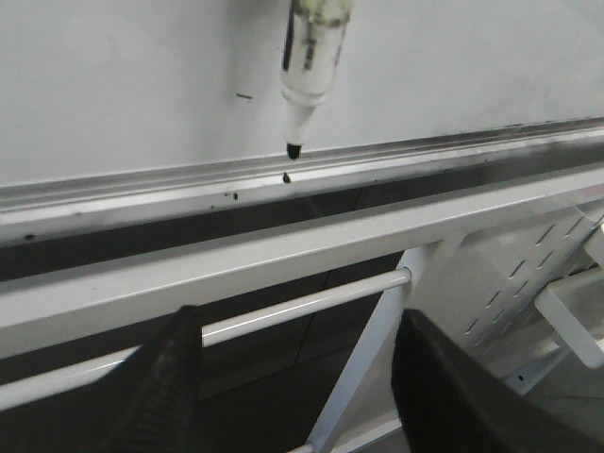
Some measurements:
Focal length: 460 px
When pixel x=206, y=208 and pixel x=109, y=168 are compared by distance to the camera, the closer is pixel x=109, y=168.
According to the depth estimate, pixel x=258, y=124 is 15.5 centimeters from the camera.
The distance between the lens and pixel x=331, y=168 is 18.6 centimeters.
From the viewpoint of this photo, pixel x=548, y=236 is 38.5 centimeters away.
